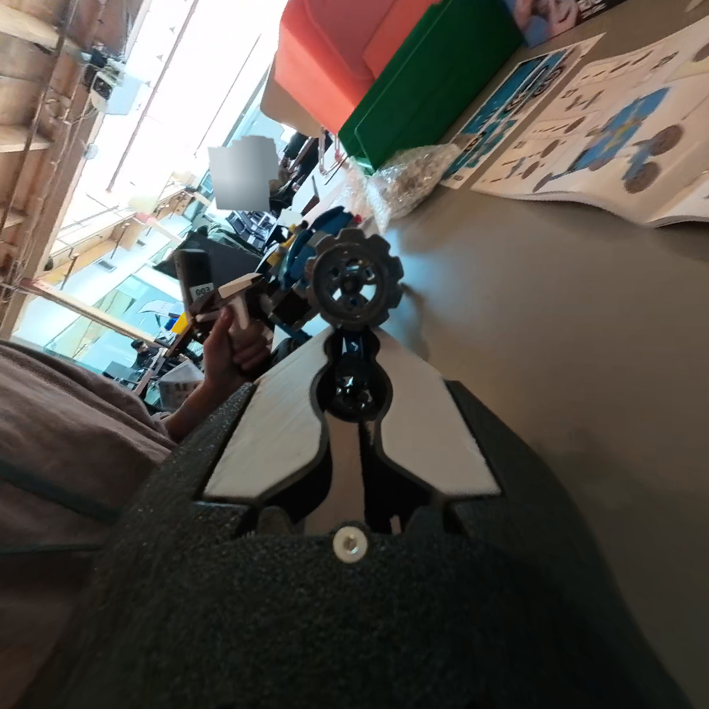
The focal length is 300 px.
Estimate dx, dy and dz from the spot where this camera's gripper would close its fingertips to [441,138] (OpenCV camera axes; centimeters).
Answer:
(13.0, -30.7, 29.0)

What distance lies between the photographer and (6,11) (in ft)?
9.018

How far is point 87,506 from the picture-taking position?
0.805 ft

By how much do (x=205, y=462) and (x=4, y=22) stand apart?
504.6cm

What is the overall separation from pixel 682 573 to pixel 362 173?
54.4 centimetres

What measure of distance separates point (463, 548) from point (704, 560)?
0.102 m

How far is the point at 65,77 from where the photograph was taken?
11.682 ft

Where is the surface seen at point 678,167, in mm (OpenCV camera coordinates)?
(163, -94, 149)

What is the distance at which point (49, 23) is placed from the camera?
325.5 centimetres

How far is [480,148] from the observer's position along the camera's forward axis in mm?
336

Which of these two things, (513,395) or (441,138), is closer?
(513,395)

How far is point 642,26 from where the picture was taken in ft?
0.776

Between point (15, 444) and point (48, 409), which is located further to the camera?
point (48, 409)

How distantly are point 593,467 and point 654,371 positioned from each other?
0.155 feet

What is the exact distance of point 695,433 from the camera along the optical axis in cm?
10.6

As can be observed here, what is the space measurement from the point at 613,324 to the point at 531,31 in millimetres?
427

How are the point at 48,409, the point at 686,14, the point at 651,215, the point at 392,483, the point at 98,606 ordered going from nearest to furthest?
the point at 98,606, the point at 392,483, the point at 651,215, the point at 686,14, the point at 48,409

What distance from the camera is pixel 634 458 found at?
115 millimetres

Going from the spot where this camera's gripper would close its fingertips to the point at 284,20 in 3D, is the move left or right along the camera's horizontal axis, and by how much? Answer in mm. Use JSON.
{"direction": "left", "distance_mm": 119}

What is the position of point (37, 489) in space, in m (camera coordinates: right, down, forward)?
(-0.248, 0.106, 0.233)

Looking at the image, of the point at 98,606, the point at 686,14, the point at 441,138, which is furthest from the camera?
the point at 441,138

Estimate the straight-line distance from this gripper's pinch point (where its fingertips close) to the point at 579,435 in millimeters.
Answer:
114

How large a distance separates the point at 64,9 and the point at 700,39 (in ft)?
19.323

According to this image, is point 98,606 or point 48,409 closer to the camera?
point 98,606

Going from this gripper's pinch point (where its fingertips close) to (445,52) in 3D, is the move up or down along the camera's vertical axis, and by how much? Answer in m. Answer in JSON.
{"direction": "up", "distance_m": 0.372}

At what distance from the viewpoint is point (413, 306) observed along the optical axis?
0.905ft

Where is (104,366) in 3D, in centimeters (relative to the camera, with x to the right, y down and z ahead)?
(-409.8, 19.7, 487.2)
